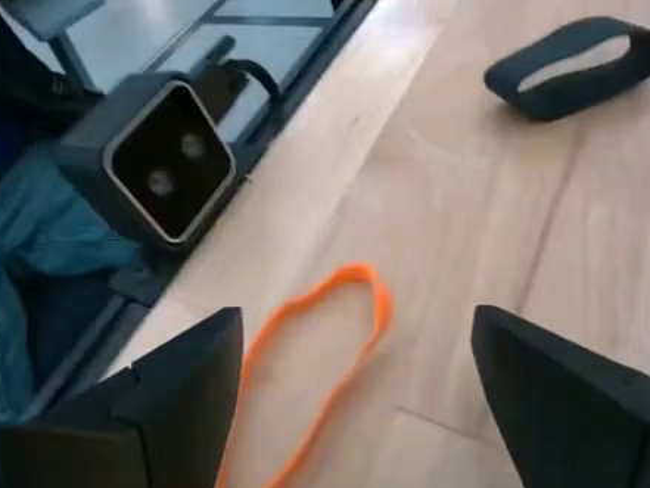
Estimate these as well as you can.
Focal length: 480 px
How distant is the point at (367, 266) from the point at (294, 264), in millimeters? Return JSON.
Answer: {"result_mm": 25}
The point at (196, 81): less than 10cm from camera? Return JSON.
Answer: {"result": false}
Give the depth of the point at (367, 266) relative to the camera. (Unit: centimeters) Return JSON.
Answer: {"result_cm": 15}
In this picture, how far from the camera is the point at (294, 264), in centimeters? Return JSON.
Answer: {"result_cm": 16}
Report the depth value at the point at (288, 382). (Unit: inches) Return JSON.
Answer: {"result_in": 5}
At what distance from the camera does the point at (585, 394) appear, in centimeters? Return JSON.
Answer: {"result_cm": 7}
